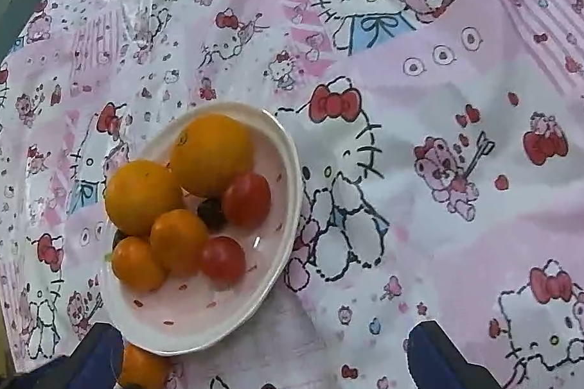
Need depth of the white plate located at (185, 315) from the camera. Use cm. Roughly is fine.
About 28 centimeters.
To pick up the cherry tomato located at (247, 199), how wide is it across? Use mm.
About 33 millimeters.
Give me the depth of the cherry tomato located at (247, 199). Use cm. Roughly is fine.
About 26 centimeters.
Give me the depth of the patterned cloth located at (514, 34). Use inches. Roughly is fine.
About 8 inches.
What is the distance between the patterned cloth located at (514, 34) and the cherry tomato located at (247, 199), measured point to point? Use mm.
About 209 millimeters.
